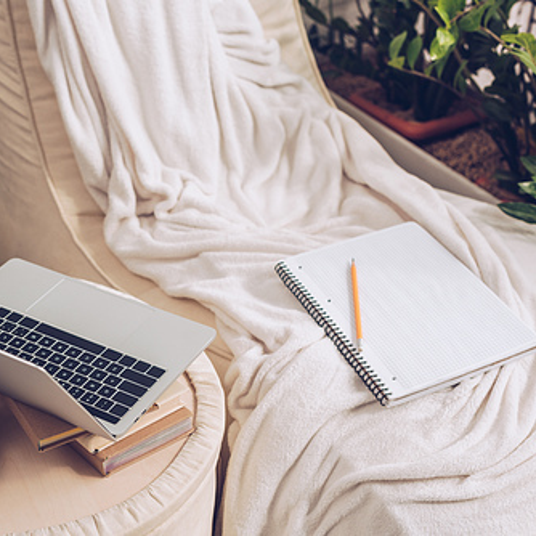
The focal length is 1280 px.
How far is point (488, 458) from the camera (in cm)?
122.4
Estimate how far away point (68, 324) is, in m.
1.220
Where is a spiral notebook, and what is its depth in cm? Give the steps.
Position in the image: (405, 310)
Endpoints: (280, 262), (523, 355)
Apparent size = √((523 − 280)² + (355 − 262)²) = 260 px
Real size ≈ 28.1 cm
Depth = focal length × real size ÷ apparent size = 1280 × 28.1 ÷ 260 = 138.3 cm
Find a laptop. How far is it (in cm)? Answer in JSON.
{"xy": [45, 342], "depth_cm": 119.9}
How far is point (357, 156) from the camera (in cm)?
163.0
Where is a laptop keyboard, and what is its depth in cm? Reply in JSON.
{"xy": [61, 357], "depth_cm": 118.1}
